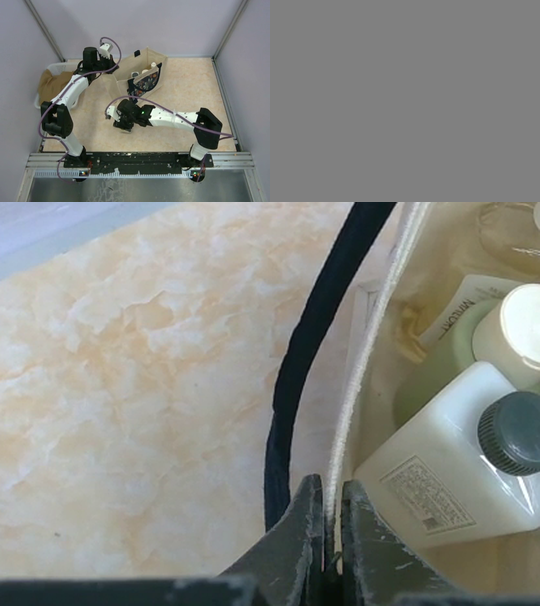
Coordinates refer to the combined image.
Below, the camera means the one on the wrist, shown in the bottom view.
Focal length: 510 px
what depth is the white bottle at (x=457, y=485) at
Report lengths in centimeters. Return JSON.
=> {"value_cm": 22.3}
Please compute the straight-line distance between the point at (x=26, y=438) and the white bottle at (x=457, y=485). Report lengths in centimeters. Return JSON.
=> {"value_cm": 28.9}
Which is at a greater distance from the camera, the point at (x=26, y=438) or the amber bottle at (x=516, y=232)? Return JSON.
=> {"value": "point at (x=26, y=438)"}
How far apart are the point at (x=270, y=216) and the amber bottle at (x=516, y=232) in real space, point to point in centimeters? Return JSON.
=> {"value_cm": 23.0}
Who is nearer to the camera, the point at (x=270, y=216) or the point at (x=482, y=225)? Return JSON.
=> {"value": "point at (x=482, y=225)"}
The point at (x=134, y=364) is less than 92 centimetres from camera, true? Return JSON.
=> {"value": true}
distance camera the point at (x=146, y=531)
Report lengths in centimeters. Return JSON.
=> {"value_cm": 35.0}
